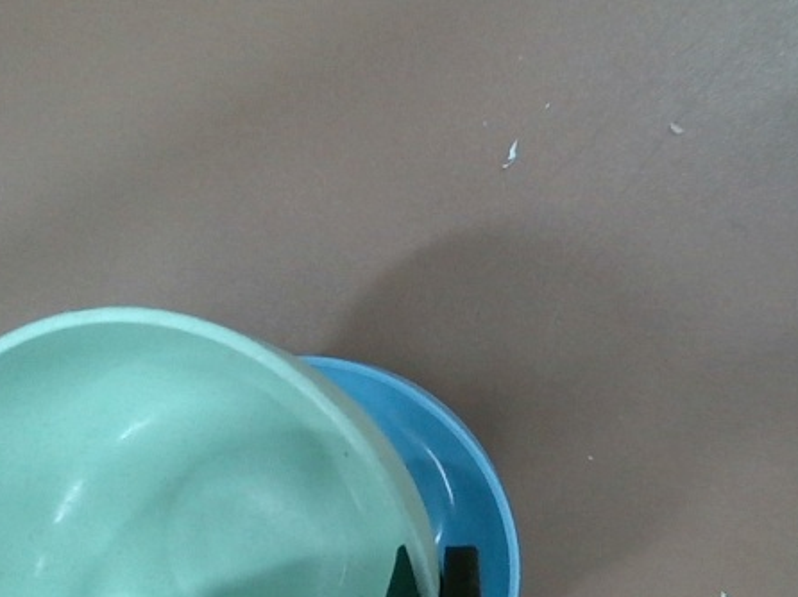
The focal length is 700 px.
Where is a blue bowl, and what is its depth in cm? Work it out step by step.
Pixel: (448, 470)
Edge pixels: (368, 367), (519, 588)
Apparent size = √((519 − 368)² + (588 − 367)²) = 268 px
Real size ≈ 8.8 cm
Depth = focal length × real size ÷ apparent size = 700 × 8.8 ÷ 268 = 23.0 cm
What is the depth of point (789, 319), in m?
0.245
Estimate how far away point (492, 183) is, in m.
0.254
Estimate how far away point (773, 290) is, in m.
0.245
